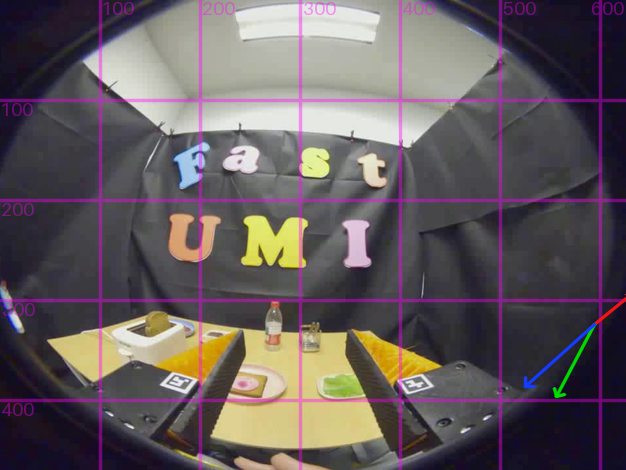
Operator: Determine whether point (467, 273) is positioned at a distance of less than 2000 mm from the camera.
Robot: Yes
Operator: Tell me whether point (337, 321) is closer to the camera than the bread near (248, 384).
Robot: No
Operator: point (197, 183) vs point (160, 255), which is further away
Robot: Point (197, 183)
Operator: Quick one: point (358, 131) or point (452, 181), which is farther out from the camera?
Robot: Point (358, 131)
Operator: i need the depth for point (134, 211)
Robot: 934 mm
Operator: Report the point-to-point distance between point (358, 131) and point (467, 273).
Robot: 1312 mm
